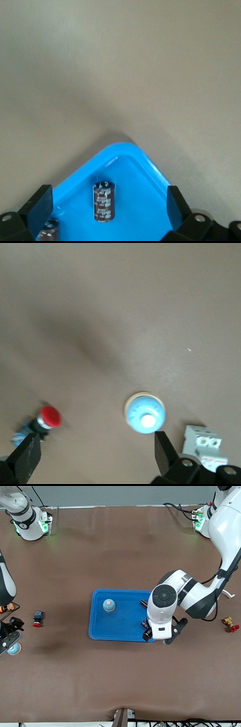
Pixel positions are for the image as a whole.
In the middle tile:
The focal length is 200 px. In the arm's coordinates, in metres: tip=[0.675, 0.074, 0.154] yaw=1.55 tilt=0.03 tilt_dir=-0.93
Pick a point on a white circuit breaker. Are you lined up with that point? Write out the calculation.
White circuit breaker: pixel (204, 445)
Spot straight below the gripper: (105, 388)
Error right in the picture ≈ 0.145 m
Error up in the picture ≈ -0.074 m
Picture right, in the arm's axes = (cos(yaw), sin(yaw)) = (cos(1.55), sin(1.55)) = (0.021, 1.000)
Picture up, in the arm's axes = (-sin(yaw), cos(yaw)) = (-1.000, 0.021)
Move = error right * picture right + error up * picture up = 0.145 * (0.021, 1.000) + (-0.074) * (-1.000, 0.021) = (0.077, 0.143) m
New position = tip + move = (0.675, 0.074) + (0.077, 0.143) = (0.752, 0.217) m
Distance to move = sqrt(0.077^2 + 0.143^2) = 0.162 m
Lined up (within 0.02 m)? 0.162 >= 0.02, so no
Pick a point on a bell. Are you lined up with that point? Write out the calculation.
Bell: pixel (144, 414)
Spot straight below the gripper: (105, 388)
Error right in the picture ≈ 0.059 m
Error up in the picture ≈ -0.029 m
Picture right, in the arm's axes = (cos(yaw), sin(yaw)) = (cos(1.55), sin(1.55)) = (0.021, 1.000)
Picture up, in the arm's axes = (-sin(yaw), cos(yaw)) = (-1.000, 0.021)
Move = error right * picture right + error up * picture up = 0.059 * (0.021, 1.000) + (-0.029) * (-1.000, 0.021) = (0.030, 0.058) m
New position = tip + move = (0.675, 0.074) + (0.030, 0.058) = (0.705, 0.132) m
Distance to move = sqrt(0.030^2 + 0.058^2) = 0.065 m
Lined up (within 0.02 m)? 0.065 >= 0.02, so no
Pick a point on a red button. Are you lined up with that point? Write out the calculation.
Red button: pixel (44, 418)
Spot straight below the gripper: (105, 388)
Error right in the picture ≈ -0.091 m
Error up in the picture ≈ -0.040 m
Picture right, in the arm's axes = (cos(yaw), sin(yaw)) = (cos(1.55), sin(1.55)) = (0.021, 1.000)
Picture up, in the arm's axes = (-sin(yaw), cos(yaw)) = (-1.000, 0.021)
Move = error right * picture right + error up * picture up = -0.091 * (0.021, 1.000) + (-0.040) * (-1.000, 0.021) = (0.038, -0.092) m
New position = tip + move = (0.675, 0.074) + (0.038, -0.092) = (0.713, -0.018) m
Distance to move = sqrt(0.038^2 + (-0.092)^2) = 0.100 m
Lined up (within 0.02 m)? 0.100 >= 0.02, so no
